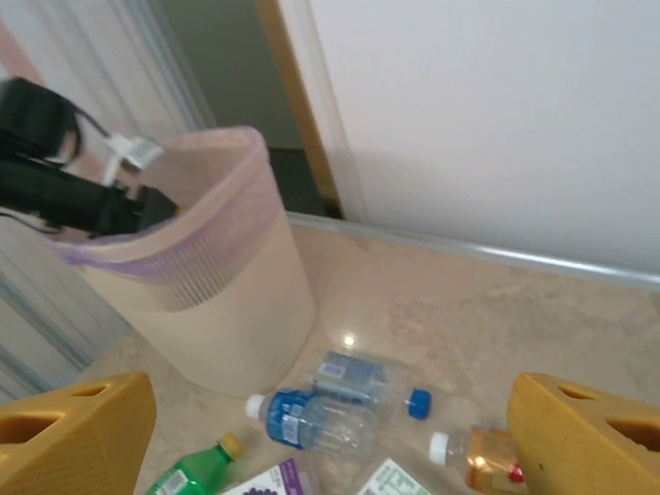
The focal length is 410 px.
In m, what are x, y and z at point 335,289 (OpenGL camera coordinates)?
(0.014, -0.076, -0.698)

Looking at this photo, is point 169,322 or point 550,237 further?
point 550,237

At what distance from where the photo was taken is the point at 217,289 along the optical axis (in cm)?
44.7

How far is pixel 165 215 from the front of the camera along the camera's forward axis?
0.44 meters

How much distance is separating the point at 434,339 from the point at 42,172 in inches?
19.81

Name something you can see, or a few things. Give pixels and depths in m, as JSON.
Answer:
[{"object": "orange-brown bottle", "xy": [487, 460], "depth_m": 0.381}]

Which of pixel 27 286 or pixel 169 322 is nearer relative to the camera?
pixel 169 322

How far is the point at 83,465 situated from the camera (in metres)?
0.07

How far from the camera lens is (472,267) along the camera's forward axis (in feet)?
2.12

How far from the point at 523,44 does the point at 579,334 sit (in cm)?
37.4

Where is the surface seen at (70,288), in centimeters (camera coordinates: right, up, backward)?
(-47.2, -7.9, -74.0)

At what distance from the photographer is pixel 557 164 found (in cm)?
58.2

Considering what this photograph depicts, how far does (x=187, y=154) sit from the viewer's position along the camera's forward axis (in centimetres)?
60.6

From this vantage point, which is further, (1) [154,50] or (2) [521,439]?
(1) [154,50]

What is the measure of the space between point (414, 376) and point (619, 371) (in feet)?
0.76

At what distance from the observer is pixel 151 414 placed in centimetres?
9.5

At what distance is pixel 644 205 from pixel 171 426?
722mm

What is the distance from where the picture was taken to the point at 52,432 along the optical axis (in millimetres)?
65
